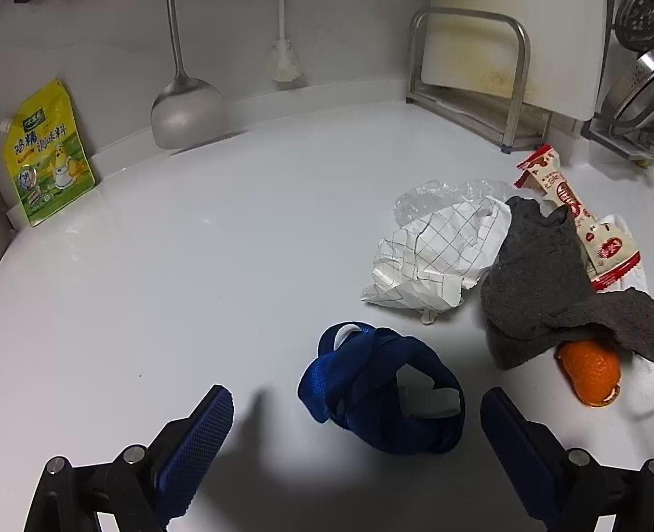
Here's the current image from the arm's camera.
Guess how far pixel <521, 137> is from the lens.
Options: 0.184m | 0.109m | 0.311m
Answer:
0.311m
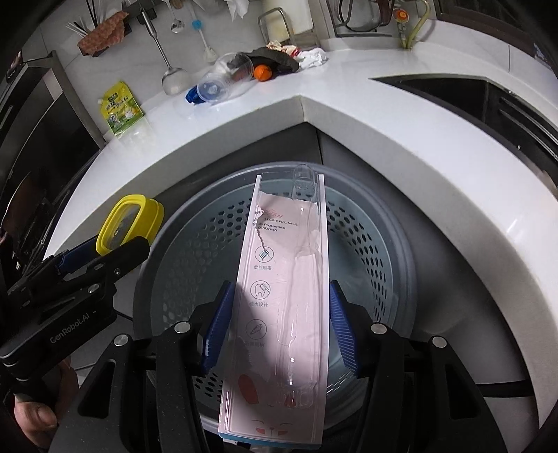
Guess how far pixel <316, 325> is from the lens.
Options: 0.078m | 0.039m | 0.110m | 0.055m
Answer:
0.110m
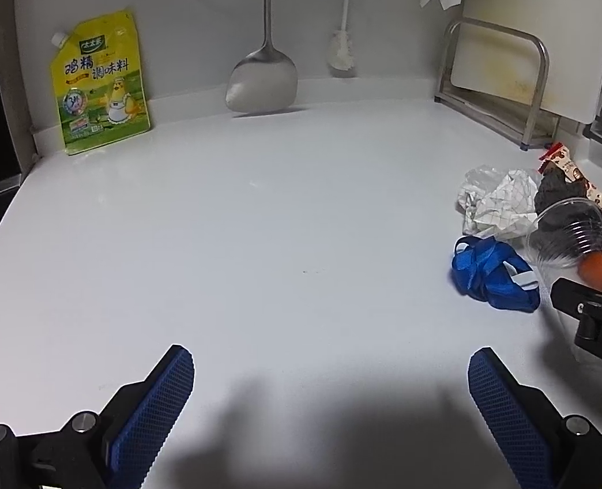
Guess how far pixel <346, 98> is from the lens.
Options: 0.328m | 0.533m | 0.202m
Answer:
0.533m
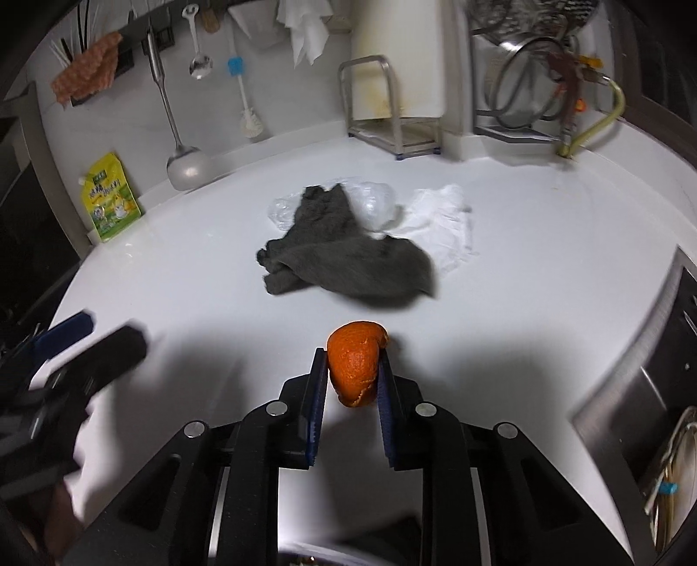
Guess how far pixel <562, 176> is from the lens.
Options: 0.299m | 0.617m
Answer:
0.299m
